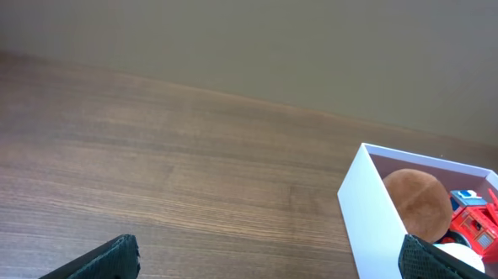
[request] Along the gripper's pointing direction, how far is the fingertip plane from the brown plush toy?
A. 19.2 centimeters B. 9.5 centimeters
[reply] A.
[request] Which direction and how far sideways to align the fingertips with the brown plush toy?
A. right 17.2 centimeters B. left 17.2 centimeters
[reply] A.
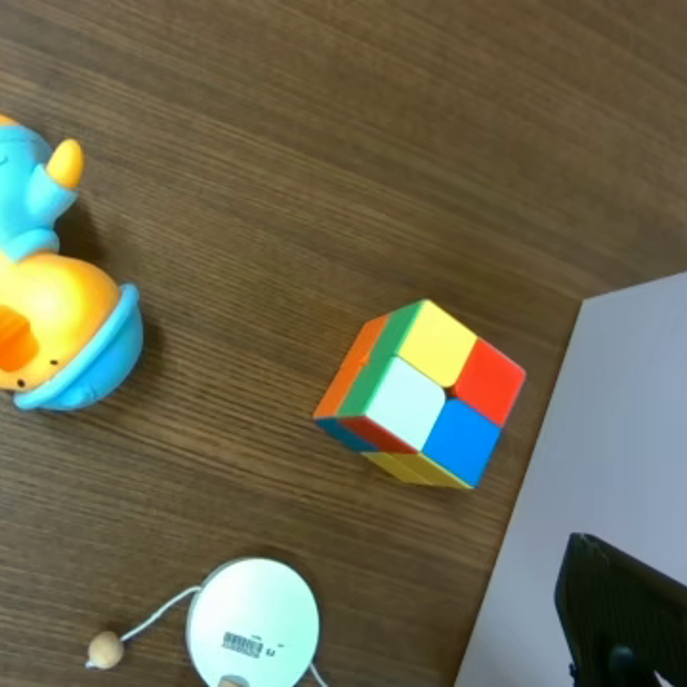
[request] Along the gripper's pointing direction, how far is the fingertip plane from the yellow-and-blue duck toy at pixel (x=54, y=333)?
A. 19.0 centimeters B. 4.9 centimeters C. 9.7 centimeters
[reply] C.
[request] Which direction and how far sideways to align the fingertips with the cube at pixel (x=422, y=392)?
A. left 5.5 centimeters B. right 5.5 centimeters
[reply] B.
